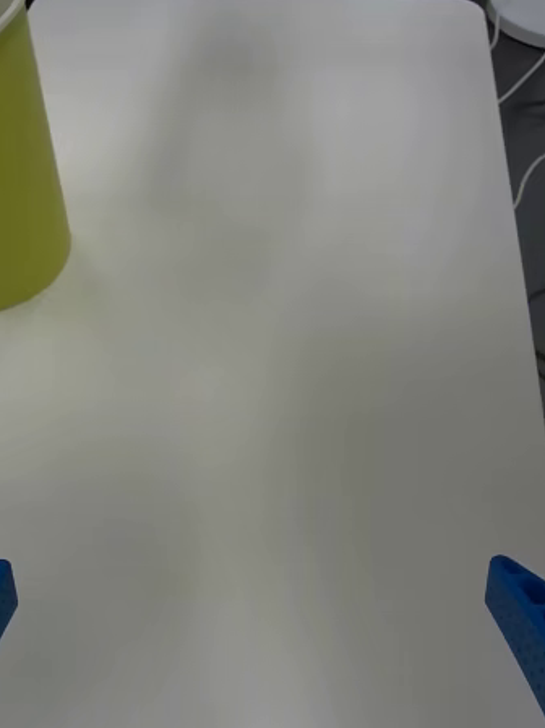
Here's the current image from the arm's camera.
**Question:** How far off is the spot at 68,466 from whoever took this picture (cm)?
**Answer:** The depth is 47.6 centimeters.

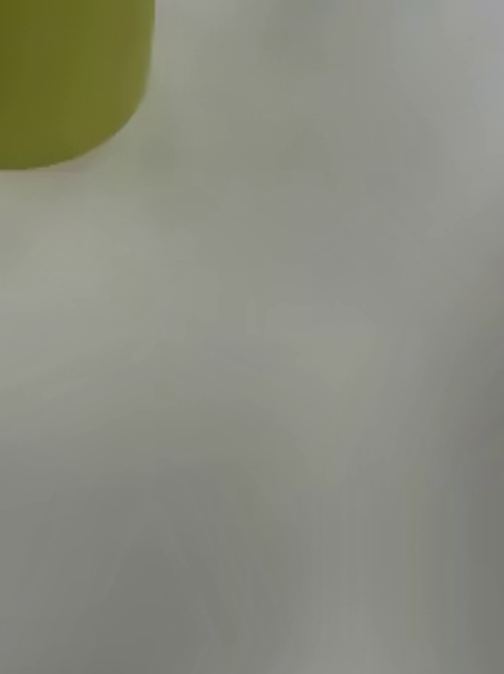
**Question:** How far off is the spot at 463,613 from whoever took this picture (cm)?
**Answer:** The depth is 44.5 centimeters.

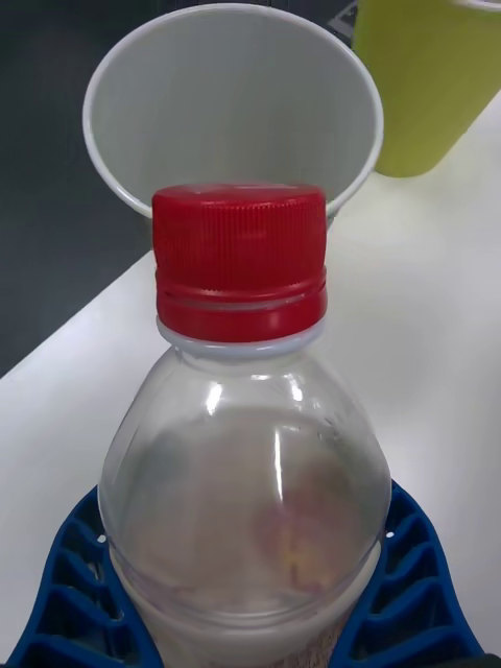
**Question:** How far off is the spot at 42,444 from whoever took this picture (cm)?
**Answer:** The depth is 42.1 centimeters.

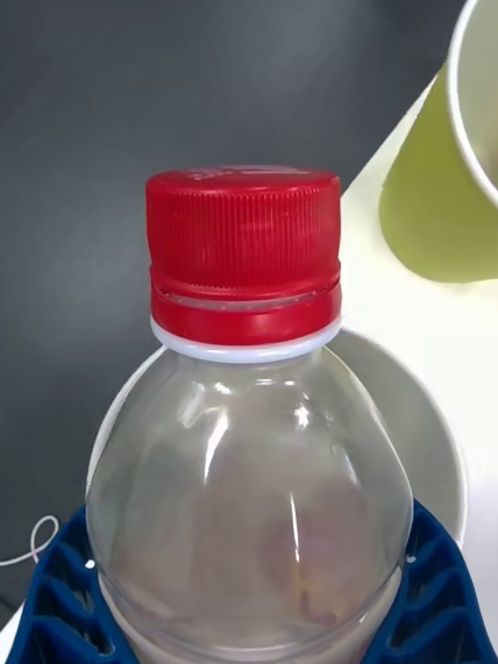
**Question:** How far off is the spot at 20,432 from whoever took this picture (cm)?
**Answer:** The depth is 127.1 centimeters.

